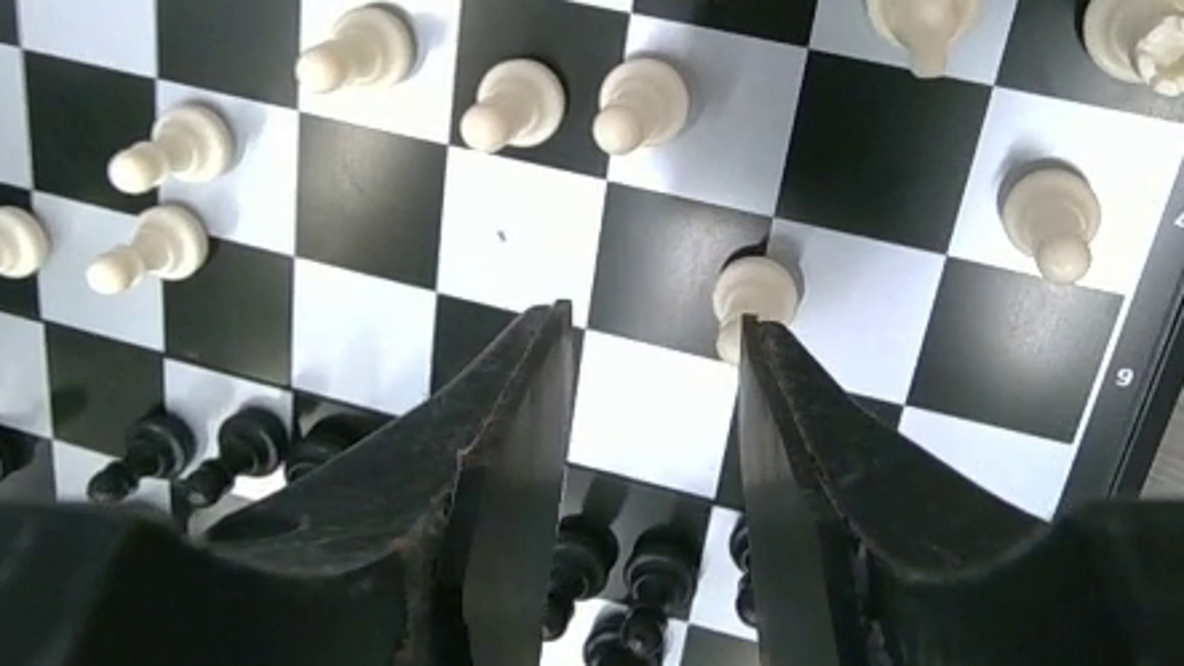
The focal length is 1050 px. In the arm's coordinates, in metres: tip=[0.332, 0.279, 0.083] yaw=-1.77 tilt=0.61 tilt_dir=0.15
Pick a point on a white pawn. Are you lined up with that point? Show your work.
White pawn: pixel (9, 239)
Where the gripper would land, going straight down: (712, 235)
Offset right in the picture: about -0.149 m
Offset up in the picture: about -0.012 m
Picture right, in the arm's axes = (cos(yaw), sin(yaw)) = (cos(-1.77), sin(-1.77)) = (-0.198, -0.980)
Picture up, in the arm's axes = (-sin(yaw), cos(yaw)) = (0.980, -0.198)
Move = offset right * picture right + offset up * picture up = -0.149 * (-0.198, -0.980) + (-0.012) * (0.980, -0.198) = (0.018, 0.148) m
New position = tip + move = (0.332, 0.279) + (0.018, 0.148) = (0.350, 0.427) m
Length of the move = sqrt(0.018^2 + 0.148^2) = 0.149 m
Lined up (within 0.02 m)? 0.149 >= 0.02, so no
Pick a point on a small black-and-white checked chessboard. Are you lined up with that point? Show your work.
Small black-and-white checked chessboard: pixel (33, 14)
Where the gripper would land, going straight down: (712, 235)
Offset right in the picture: about -0.138 m
Offset up in the picture: about 0.035 m
Picture right, in the arm's axes = (cos(yaw), sin(yaw)) = (cos(-1.77), sin(-1.77)) = (-0.198, -0.980)
Picture up, in the arm's axes = (-sin(yaw), cos(yaw)) = (0.980, -0.198)
Move = offset right * picture right + offset up * picture up = -0.138 * (-0.198, -0.980) + 0.035 * (0.980, -0.198) = (0.062, 0.128) m
New position = tip + move = (0.332, 0.279) + (0.062, 0.128) = (0.394, 0.407) m
Length of the move = sqrt(0.062^2 + 0.128^2) = 0.142 m
Lined up (within 0.02 m)? 0.142 >= 0.02, so no
